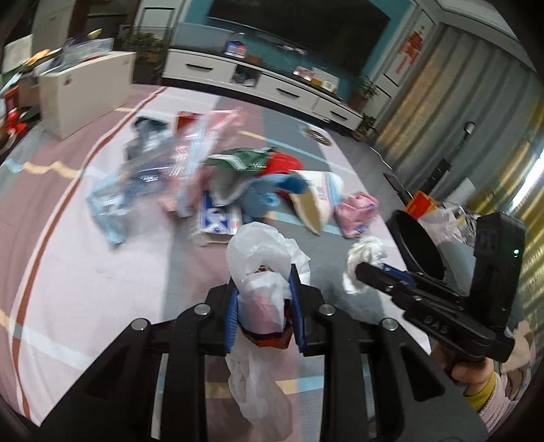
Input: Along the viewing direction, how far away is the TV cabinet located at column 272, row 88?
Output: roughly 1616mm
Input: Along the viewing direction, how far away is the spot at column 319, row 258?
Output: roughly 257mm
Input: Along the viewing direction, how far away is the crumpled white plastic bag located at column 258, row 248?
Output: roughly 110mm
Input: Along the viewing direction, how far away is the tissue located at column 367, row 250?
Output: roughly 172mm
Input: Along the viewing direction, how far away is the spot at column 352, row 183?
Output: roughly 437mm
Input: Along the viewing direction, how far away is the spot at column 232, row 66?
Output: roughly 1394mm
